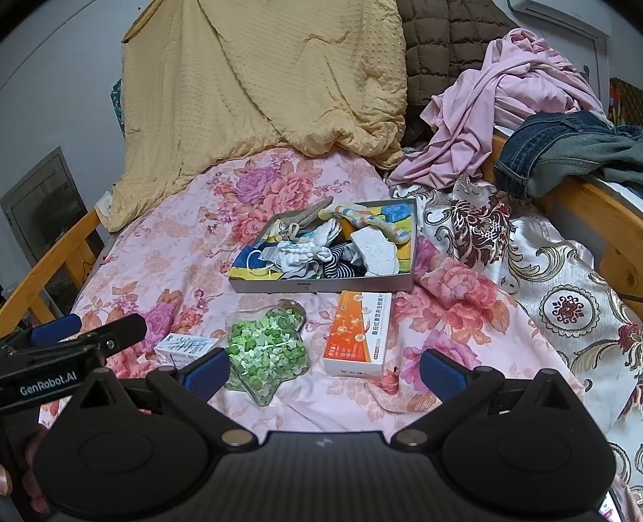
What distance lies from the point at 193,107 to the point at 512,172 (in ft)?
3.344

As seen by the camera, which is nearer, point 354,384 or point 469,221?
point 354,384

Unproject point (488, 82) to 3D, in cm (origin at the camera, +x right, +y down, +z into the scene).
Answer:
(35.3, -42.5, 47.0)

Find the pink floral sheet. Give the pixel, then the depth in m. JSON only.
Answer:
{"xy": [161, 261], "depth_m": 0.648}

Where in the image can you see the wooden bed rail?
[603,217]

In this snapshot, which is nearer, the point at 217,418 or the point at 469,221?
the point at 217,418

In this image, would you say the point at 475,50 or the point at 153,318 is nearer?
the point at 153,318

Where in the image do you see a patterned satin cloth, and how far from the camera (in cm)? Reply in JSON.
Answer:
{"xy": [543, 281], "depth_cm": 31.6}

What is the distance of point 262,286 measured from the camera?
558 mm

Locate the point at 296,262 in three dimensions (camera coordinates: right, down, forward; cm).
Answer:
(-5.6, -3.2, 57.1)

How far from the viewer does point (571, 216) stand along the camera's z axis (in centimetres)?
33.9

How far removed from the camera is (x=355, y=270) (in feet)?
1.717

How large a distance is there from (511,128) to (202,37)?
1.132 metres

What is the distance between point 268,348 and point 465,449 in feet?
1.232

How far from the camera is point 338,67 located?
0.852 metres

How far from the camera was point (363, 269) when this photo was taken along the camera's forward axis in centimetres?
51.5

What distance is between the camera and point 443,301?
0.420 meters

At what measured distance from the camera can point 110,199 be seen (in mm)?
803

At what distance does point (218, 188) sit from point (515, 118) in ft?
2.654

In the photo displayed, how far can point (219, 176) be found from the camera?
84.2 centimetres
